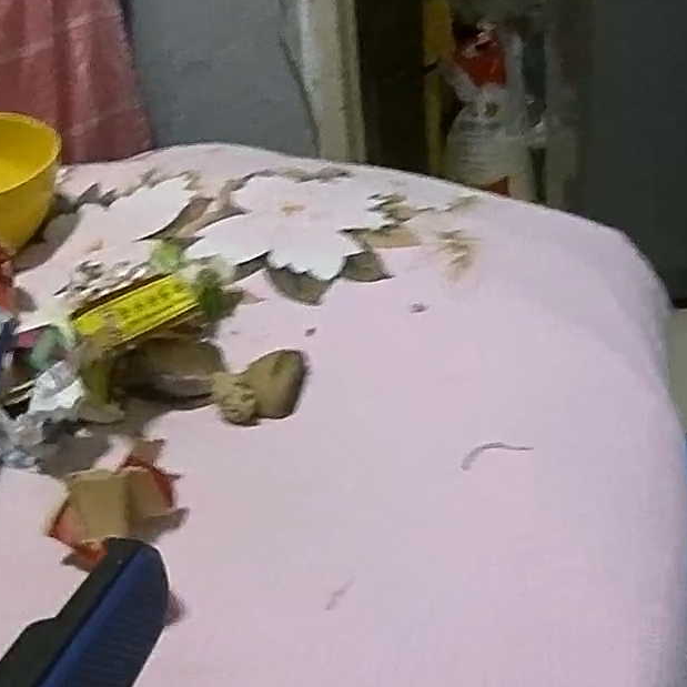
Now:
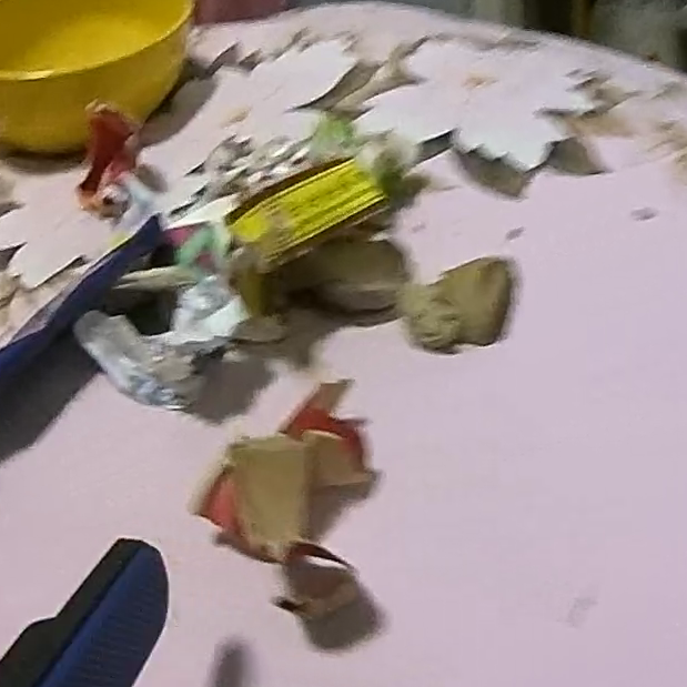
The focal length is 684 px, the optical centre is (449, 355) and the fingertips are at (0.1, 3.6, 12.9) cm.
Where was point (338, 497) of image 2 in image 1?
[154, 526]
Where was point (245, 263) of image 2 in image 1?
[87, 357]
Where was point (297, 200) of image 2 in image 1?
[127, 306]
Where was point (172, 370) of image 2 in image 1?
[30, 436]
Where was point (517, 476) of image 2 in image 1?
[294, 508]
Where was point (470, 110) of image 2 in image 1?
[282, 234]
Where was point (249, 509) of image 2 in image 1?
[83, 527]
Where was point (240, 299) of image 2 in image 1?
[81, 382]
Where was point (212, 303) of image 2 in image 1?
[58, 384]
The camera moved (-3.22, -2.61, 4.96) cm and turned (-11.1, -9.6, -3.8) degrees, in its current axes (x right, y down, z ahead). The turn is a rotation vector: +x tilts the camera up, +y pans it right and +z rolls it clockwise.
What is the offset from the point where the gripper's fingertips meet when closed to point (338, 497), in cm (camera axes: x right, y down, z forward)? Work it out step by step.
In image 1: (154, 526)
Lens distortion: too large to triangulate
Depth by eye ≈ 16.5 cm
Right of the camera = (x - centre x) × depth / focal length = (338 - 449) × 16.5 / 684 = -2.7 cm
Down from the camera = (y - centre y) × depth / focal length = (497 - 355) × 16.5 / 684 = 3.4 cm
From the fingertips = (right, down, depth) - fingertips = (-2.7, 3.4, 16.5) - (0.1, 3.6, 12.9) = (-2.8, -0.2, 3.6) cm
Would closing now pinch that exact spot? no
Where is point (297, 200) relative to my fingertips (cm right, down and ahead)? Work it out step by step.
In image 1: (127, 306)
Lens distortion: significant, but it mostly cancels in the depth
Corrected for the turn = (127, 306) rotated by (11.1, 9.6, 3.8) degrees = (258, 159)
Shift in y = 159 - 200 = -41 px
Pixels from centre = 159 - 355 = -196 px
Depth = (focal length × move down - pixels from centre × move ahead) / shift = (684 × (-2.61) - (-196) × 4.96) / (-41) = (-1785.24 - (-972.16)) / (-41) = -813.08 / (-41) = 19.8 cm
Right of the camera ≈ -4.6 cm
Down from the camera ≈ -4.7 cm
From the fingertips = (right, down, depth) - fingertips = (-4.6, -4.7, 19.8) - (0.1, 3.6, 12.9) = (-4.7, -8.3, 6.9) cm
Would closing now pinch that exact spot? no
